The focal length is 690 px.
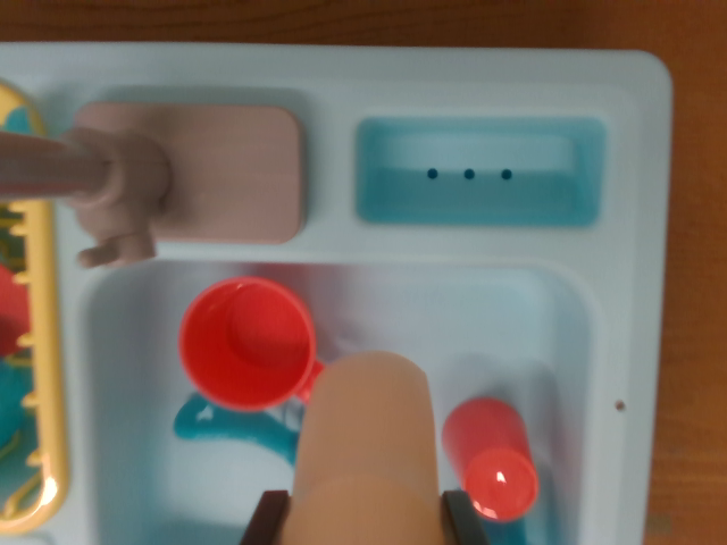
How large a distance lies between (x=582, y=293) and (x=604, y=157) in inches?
2.05

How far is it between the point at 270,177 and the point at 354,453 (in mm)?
140

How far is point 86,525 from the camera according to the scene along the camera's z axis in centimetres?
29.5

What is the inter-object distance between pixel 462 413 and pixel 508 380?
0.090ft

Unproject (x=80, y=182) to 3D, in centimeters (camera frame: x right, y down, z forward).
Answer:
(-8.2, -2.8, 19.8)

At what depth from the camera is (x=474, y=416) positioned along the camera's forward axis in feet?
1.05

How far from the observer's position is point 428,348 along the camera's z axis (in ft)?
1.09

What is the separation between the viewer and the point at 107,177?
0.21 m

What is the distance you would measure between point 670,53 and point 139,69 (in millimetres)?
251

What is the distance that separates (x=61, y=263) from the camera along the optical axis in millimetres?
275

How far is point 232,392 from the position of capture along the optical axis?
0.31 m

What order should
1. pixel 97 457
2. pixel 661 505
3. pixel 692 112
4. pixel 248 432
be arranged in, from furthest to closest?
pixel 661 505
pixel 692 112
pixel 248 432
pixel 97 457

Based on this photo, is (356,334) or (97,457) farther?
(356,334)

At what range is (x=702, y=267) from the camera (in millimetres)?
358

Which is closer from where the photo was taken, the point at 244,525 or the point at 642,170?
the point at 642,170

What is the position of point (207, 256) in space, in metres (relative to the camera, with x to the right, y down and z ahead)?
(-0.062, -0.009, 0.268)

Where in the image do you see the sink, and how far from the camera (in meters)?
[341, 68], 0.258 meters

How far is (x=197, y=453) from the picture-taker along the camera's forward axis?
1.140 ft
